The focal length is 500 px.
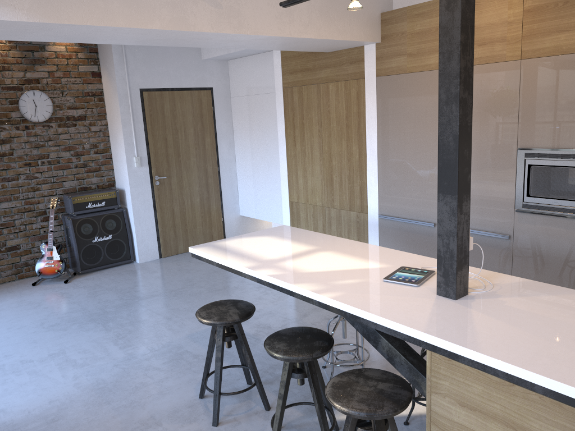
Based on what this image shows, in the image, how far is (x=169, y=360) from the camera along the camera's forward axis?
12.1 ft

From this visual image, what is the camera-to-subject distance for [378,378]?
6.92ft

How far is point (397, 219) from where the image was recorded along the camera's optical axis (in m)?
4.13

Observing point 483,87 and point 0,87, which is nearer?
point 483,87

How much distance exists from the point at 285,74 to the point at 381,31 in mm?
1264

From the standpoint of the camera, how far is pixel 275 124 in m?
6.10

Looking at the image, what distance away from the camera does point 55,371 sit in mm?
3632

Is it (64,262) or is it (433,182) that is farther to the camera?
(64,262)

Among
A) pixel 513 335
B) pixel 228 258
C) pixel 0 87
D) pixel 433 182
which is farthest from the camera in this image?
pixel 0 87

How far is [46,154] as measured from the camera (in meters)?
5.85

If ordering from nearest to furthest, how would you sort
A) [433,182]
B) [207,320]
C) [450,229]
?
1. [450,229]
2. [207,320]
3. [433,182]

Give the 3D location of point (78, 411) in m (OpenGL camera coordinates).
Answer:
(-1.31, -1.18, -3.11)

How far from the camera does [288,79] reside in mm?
4929

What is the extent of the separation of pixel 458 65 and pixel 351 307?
1.09 m

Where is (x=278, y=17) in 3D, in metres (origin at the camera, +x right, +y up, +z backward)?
(-0.06, 1.38, -3.33)

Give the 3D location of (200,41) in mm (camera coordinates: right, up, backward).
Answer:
(-590, 1229, -3363)

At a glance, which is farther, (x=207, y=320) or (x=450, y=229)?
(x=207, y=320)

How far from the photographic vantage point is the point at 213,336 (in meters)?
3.02

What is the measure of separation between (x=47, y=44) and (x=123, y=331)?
357 centimetres

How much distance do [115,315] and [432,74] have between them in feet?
11.3

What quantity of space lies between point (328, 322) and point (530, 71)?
205cm

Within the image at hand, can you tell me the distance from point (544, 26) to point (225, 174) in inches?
181

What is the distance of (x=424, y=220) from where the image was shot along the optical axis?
13.0 feet
